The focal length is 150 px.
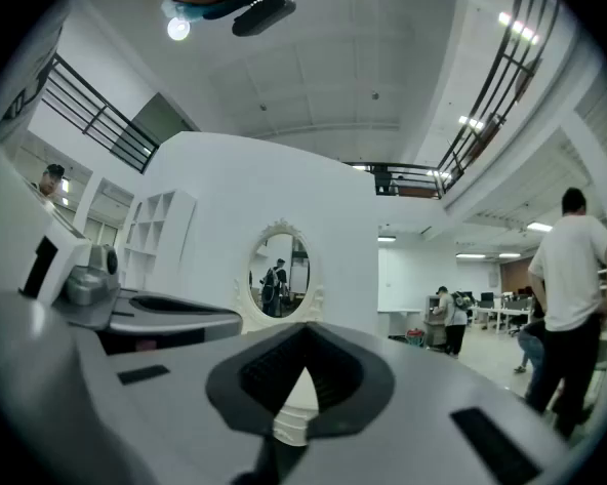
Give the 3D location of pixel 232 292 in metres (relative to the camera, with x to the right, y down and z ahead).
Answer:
(-0.519, 0.363, 1.042)

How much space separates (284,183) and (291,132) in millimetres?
4267

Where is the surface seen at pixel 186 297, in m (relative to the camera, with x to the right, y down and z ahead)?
(-1.045, 0.486, 1.147)

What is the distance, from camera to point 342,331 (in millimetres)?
91

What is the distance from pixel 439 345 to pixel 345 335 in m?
4.006

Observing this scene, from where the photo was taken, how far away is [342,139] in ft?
13.801

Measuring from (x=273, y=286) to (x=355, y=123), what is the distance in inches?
189.44

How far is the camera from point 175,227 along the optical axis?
121.7 cm

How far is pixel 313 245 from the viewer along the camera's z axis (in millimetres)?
991

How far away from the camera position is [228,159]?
1466 millimetres

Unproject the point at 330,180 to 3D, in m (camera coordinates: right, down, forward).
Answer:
(0.201, -0.460, 1.103)

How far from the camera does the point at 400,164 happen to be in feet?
8.956

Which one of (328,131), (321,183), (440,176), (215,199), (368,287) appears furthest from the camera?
(328,131)

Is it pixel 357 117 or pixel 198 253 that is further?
pixel 357 117

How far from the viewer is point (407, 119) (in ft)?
9.639

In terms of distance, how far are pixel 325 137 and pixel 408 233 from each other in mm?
3671

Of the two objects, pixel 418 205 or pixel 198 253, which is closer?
pixel 198 253

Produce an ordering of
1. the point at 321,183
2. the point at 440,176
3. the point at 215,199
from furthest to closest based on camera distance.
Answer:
the point at 440,176, the point at 215,199, the point at 321,183

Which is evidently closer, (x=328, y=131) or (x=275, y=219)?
(x=275, y=219)

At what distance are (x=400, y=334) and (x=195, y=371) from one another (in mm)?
3985

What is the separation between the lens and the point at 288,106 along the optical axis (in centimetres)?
341.6

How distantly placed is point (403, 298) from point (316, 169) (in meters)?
3.472

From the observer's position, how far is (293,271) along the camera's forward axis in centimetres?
100.6
